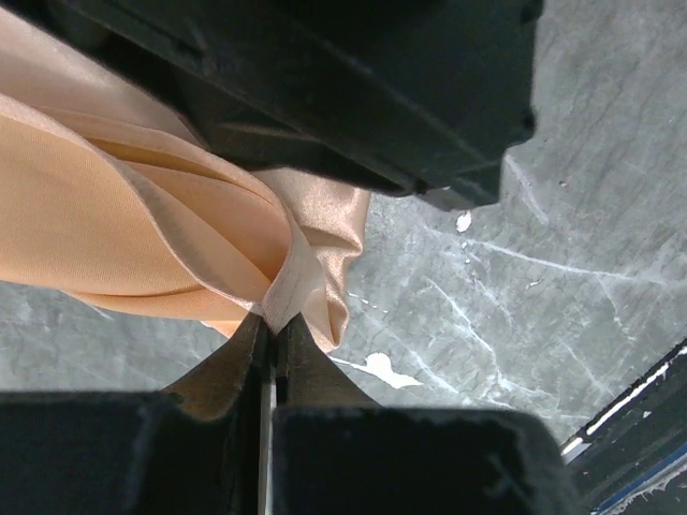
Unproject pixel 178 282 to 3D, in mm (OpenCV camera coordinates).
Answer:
(-58, 9, 159)

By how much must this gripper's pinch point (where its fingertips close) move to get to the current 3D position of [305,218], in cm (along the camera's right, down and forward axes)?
(0.7, -3.2, 1.8)

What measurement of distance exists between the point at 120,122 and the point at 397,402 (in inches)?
7.08

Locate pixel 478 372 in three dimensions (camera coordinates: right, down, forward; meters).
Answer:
(0.065, 0.056, 0.231)

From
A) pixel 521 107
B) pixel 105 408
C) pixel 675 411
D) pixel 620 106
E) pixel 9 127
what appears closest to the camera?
pixel 105 408

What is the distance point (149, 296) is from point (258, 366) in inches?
3.56

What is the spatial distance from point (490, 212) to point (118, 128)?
136 millimetres

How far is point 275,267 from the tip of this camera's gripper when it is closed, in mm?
20

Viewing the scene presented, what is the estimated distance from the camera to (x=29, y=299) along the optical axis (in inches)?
7.09

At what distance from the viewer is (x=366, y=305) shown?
20.1 centimetres

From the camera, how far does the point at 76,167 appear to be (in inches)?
5.74

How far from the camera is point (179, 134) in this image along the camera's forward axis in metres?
0.15

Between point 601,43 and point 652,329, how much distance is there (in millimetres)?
139

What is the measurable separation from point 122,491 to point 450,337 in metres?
0.20

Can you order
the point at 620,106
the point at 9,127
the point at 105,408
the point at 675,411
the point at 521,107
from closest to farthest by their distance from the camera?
the point at 105,408 < the point at 521,107 < the point at 9,127 < the point at 620,106 < the point at 675,411

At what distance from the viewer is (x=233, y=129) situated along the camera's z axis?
0.11m

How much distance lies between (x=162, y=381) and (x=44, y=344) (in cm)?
5.5

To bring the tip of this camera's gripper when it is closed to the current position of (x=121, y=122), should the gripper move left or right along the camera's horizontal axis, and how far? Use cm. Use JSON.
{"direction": "left", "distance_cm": 5.0}

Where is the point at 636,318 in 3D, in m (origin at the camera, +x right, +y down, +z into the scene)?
(0.132, 0.028, 0.222)

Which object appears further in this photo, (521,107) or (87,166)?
(87,166)

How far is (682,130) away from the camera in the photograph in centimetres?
17.4

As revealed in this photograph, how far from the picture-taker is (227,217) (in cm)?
15.8

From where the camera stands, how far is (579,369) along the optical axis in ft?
0.78

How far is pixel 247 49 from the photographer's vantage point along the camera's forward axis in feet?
0.14

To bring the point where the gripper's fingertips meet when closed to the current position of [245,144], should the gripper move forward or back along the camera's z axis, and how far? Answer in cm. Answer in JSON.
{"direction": "back", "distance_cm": 2.9}

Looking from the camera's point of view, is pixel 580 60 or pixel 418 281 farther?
pixel 418 281

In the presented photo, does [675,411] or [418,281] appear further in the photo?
[675,411]
